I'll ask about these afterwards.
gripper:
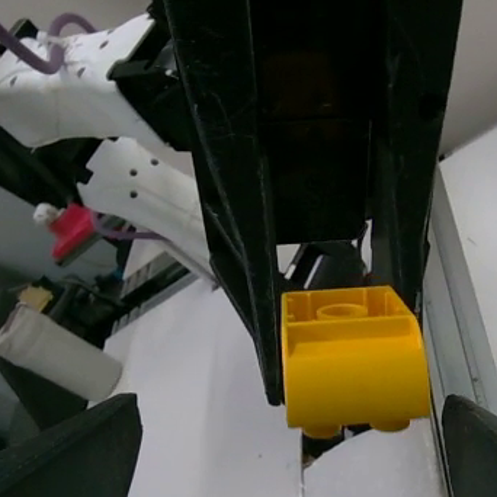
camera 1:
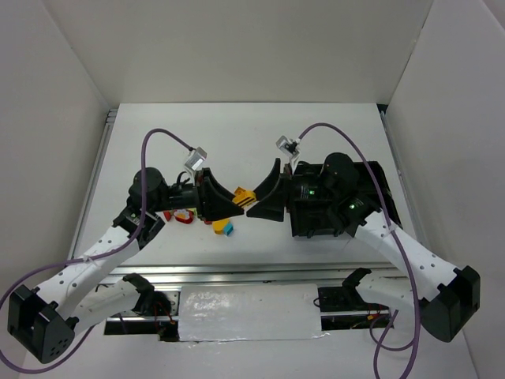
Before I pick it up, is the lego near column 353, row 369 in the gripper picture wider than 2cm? yes
